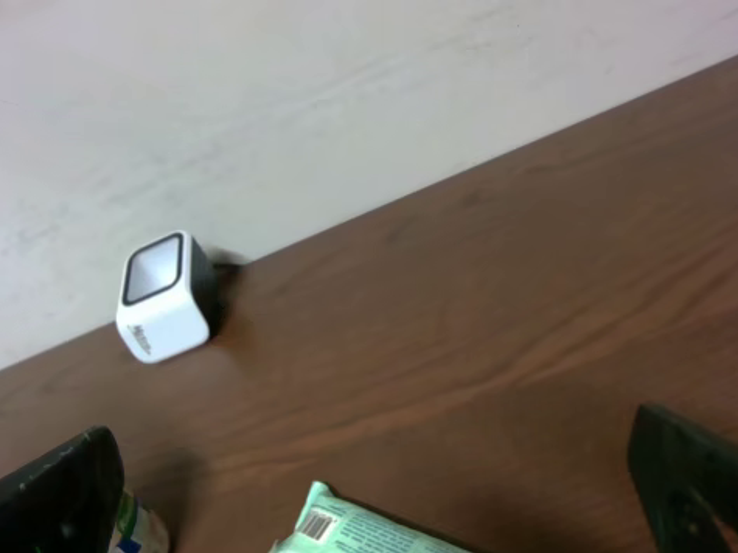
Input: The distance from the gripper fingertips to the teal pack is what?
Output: 180 mm
